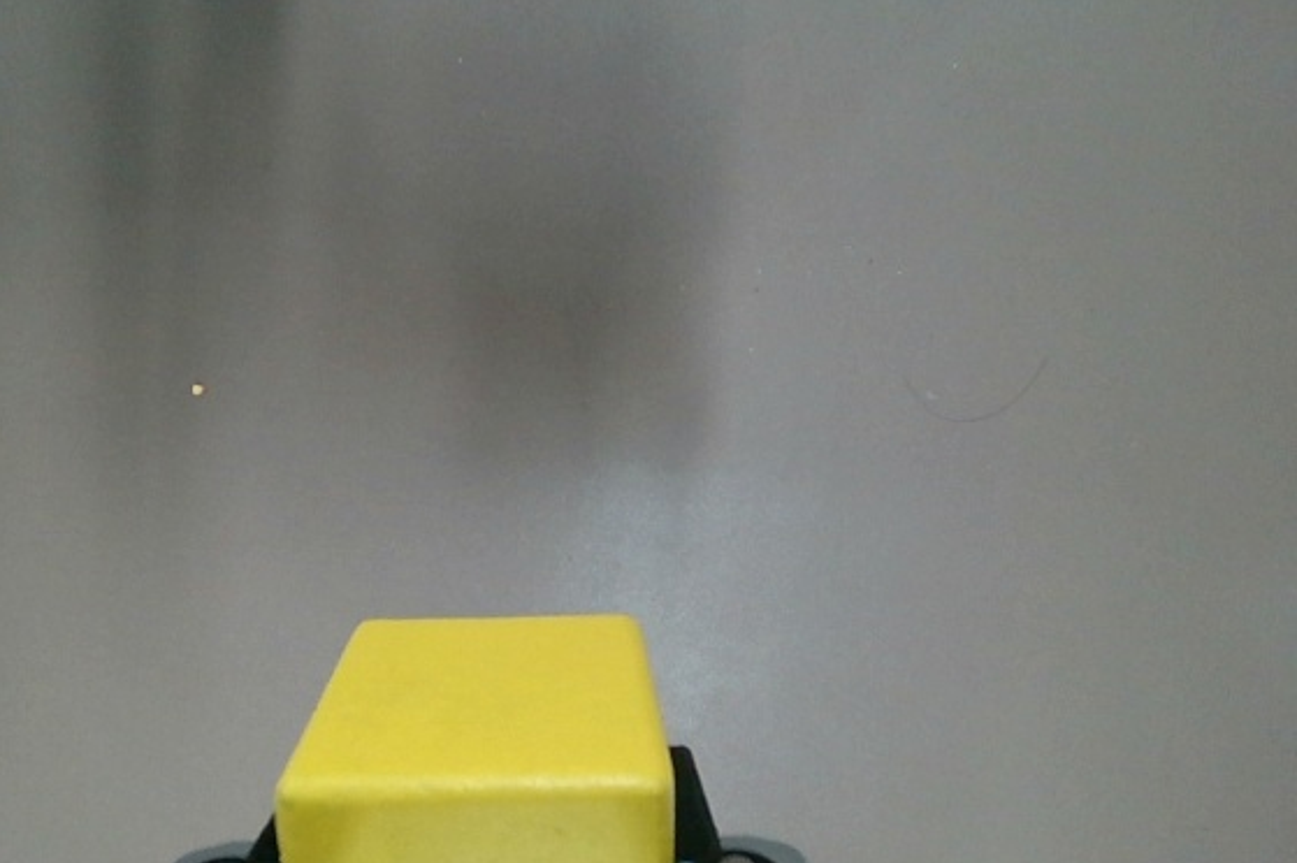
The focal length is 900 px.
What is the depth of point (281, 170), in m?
0.360
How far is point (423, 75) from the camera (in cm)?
35.4
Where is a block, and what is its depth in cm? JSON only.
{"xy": [474, 794], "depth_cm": 10.7}
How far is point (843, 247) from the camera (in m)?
0.351
